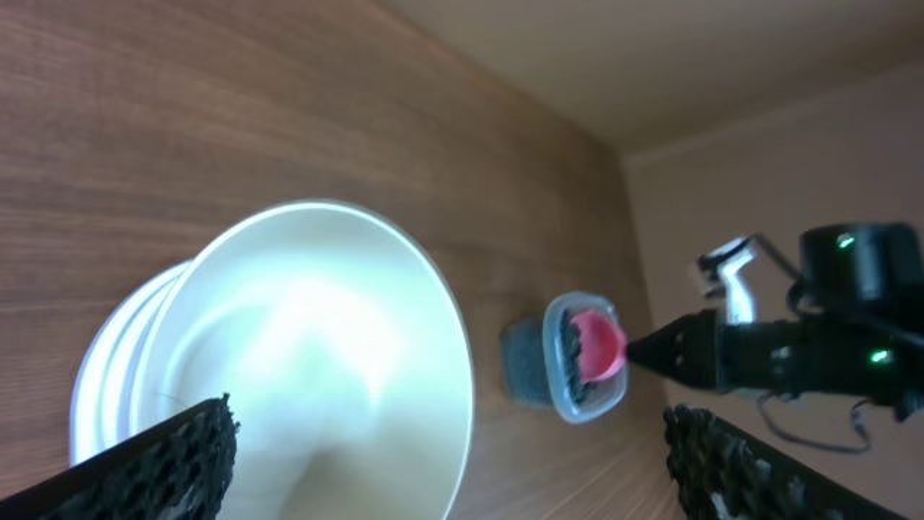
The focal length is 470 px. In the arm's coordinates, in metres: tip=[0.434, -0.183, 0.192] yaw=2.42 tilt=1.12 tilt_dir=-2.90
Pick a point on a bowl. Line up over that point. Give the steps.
Bowl: pixel (318, 361)
Where the gripper would land: (129, 434)
Gap right in the image ~ 0.071 m
Gap up in the image ~ 0.040 m
Image right, in the arm's axes = (cos(yaw), sin(yaw)) = (cos(2.42), sin(2.42)) = (-0.751, 0.661)
Image up, in the arm's axes = (-sin(yaw), cos(yaw)) = (-0.661, -0.751)
Move = gap right * image right + gap up * image up = 0.071 * (-0.751, 0.661) + 0.040 * (-0.661, -0.751) = (-0.080, 0.017) m
Goal = tip + move = (0.434, -0.183) + (-0.080, 0.017) = (0.354, -0.166) m
Distance to move = sqrt((-0.080)**2 + 0.017**2) = 0.082 m
Lined up before moving (within 0.02 m)? 0.082 >= 0.02, so no
